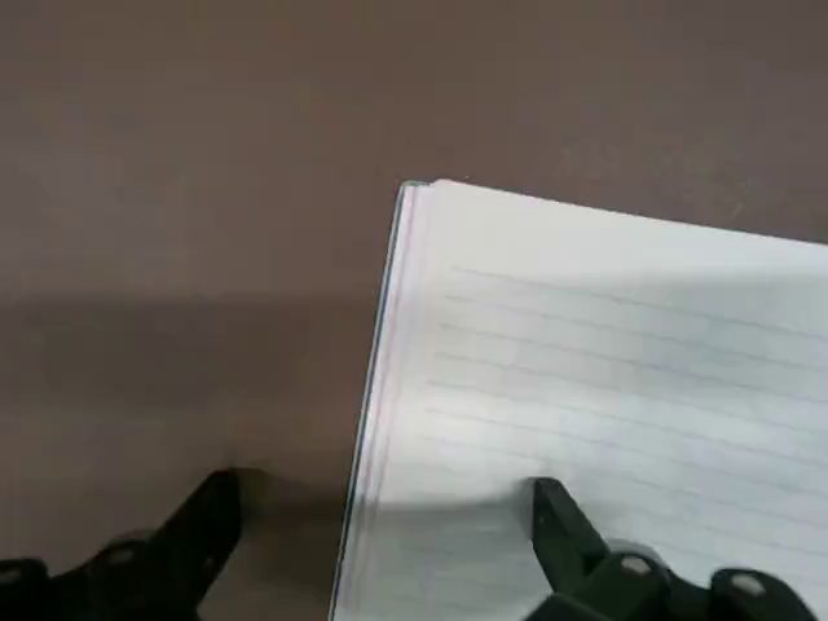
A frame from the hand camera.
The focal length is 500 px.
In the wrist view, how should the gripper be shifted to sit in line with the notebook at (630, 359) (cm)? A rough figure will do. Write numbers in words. Seven centimetres to the right, four centimetres up
